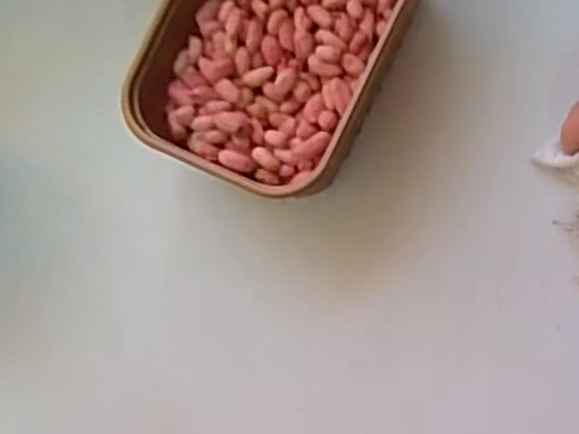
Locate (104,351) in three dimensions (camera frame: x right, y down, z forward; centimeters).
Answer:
(-11.3, 8.8, 52.3)

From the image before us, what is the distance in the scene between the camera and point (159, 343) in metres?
0.51

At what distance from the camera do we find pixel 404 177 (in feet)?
1.55

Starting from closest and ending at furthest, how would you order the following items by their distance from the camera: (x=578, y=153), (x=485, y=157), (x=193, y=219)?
(x=578, y=153) → (x=485, y=157) → (x=193, y=219)

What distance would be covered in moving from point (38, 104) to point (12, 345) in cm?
15.6

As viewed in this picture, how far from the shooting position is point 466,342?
0.45 metres

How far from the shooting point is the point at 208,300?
50.6 cm

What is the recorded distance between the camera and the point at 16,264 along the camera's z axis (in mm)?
543

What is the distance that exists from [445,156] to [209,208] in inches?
5.96

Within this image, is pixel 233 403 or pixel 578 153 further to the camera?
pixel 233 403

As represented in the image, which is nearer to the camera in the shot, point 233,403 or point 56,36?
point 233,403

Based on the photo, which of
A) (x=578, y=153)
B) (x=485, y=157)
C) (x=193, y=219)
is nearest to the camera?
(x=578, y=153)

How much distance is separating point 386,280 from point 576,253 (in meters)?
0.12

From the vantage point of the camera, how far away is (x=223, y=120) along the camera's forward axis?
1.529ft

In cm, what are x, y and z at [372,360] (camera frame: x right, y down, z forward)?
(5.2, 8.9, 47.1)

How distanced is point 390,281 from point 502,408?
10.3cm

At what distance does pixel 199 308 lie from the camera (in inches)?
19.98

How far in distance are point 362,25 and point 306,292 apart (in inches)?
6.47

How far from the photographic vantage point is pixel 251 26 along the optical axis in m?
0.47

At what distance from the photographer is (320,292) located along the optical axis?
48.6 centimetres

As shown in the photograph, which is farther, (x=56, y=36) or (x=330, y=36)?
(x=56, y=36)

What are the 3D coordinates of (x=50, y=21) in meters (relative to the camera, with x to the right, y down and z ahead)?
(-0.147, -0.124, 0.551)

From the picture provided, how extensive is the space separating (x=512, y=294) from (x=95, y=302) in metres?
0.27
